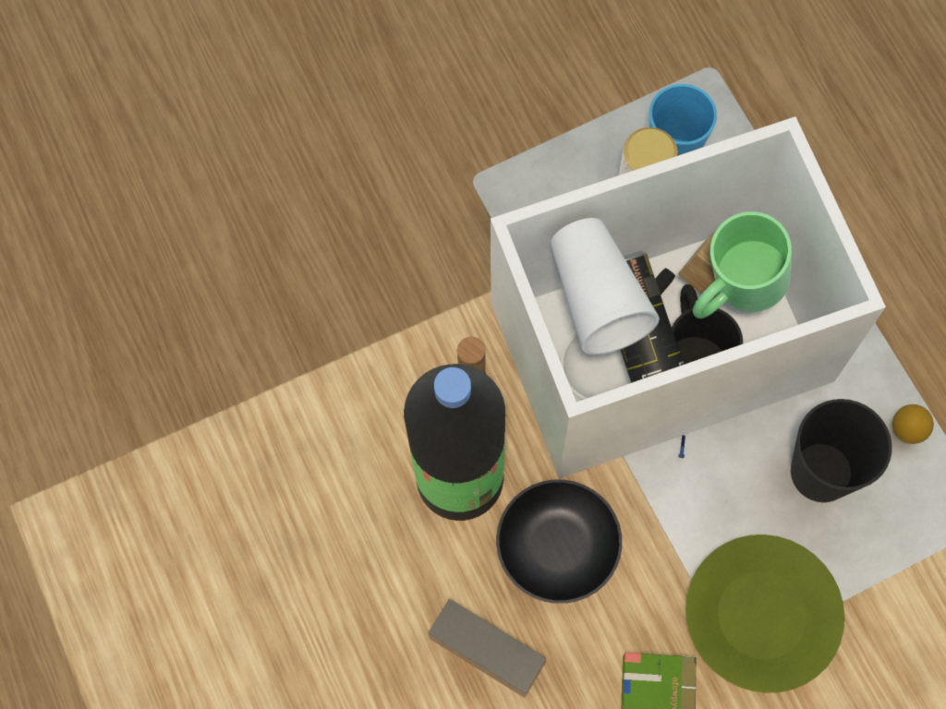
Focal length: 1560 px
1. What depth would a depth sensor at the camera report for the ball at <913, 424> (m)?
Approximately 1.54 m.
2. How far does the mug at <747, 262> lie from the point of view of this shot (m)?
Close to 1.50 m.
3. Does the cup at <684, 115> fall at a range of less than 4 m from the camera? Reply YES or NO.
YES.
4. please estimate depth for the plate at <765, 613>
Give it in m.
Around 1.51 m.
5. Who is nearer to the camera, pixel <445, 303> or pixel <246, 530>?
Pretty sure it's pixel <246, 530>.
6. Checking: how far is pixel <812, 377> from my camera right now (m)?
1.54 m from the camera.
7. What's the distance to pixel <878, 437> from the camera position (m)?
The depth is 1.48 m.
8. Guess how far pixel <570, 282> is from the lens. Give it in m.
Somewhere near 1.42 m.
